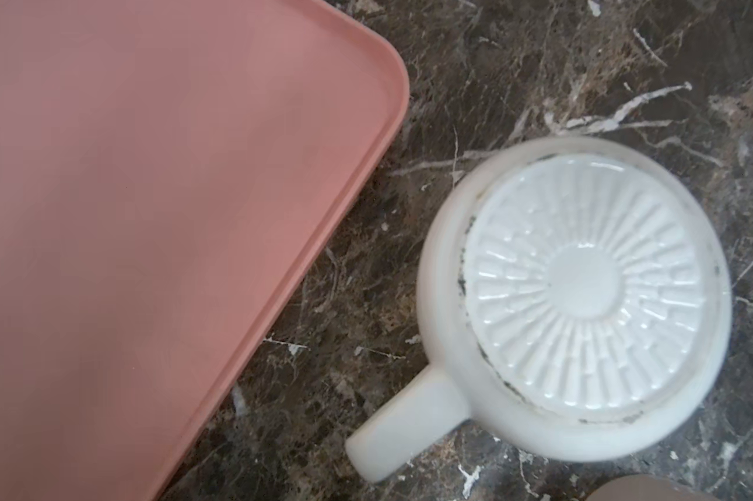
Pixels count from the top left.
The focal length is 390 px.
Which way does the white mug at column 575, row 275 need to move, left or right, to be horizontally centred in the photo? left
To reach the pink tray at column 125, row 127, does the white mug need to go left or right, judging by the image? left
Left or right: which way does the pink tray at column 125, row 127 travel to reach the handle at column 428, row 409 in this shot? right
With the pink tray at column 125, row 127 as the destination, does the handle travel closer to the camera or farther from the camera? farther
Say whether the handle appears up or down from the pink tray at column 125, row 127 in the image. down
If the white mug stays put, does the pink tray at column 125, row 127 need a nudge closer to the camera or farther from the camera to meet it? closer
